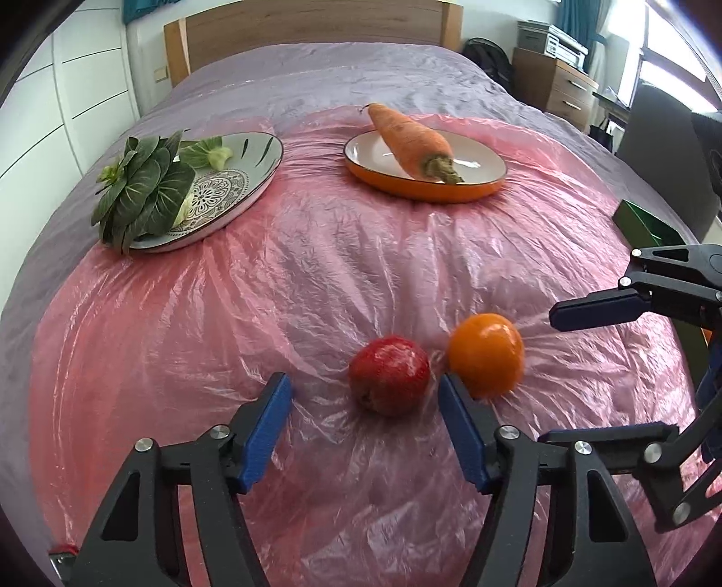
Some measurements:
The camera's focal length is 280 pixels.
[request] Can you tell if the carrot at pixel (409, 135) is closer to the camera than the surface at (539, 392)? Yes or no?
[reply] no
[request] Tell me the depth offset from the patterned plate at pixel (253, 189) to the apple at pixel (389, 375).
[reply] Looks like -8.9 cm.
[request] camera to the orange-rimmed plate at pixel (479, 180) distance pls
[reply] Approximately 21.9 cm.
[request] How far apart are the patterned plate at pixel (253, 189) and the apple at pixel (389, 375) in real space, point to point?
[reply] Roughly 17.9 cm in a straight line.
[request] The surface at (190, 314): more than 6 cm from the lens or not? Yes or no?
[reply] yes
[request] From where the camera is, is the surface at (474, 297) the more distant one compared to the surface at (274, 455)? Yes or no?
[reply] yes
